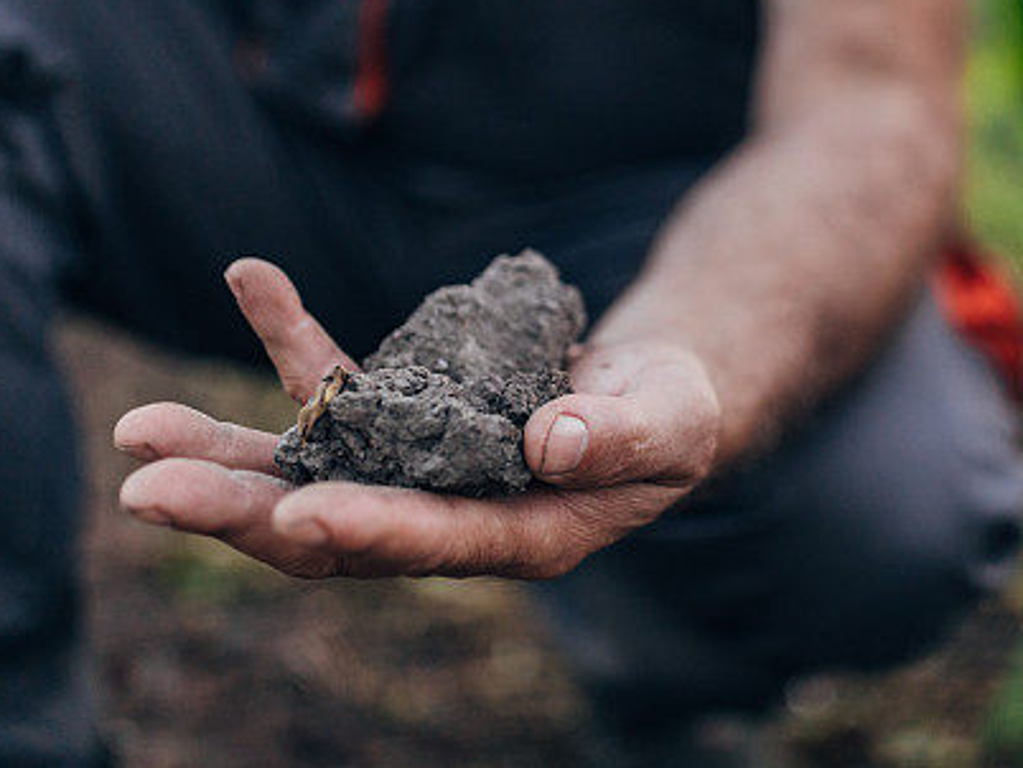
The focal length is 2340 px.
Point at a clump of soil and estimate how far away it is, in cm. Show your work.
Position in the image: (446, 390)
Edge pixels: (288, 479), (581, 298)
Apparent size = sqrt((581 - 288)^2 + (479 - 298)^2) = 344 px
True size ≈ 10.0 cm
Distance from the camera = focal length * true size / apparent size = 2340 * 10.0 / 344 = 68.0 cm
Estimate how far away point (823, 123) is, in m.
0.955
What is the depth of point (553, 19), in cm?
99.1
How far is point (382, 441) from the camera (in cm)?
67.0
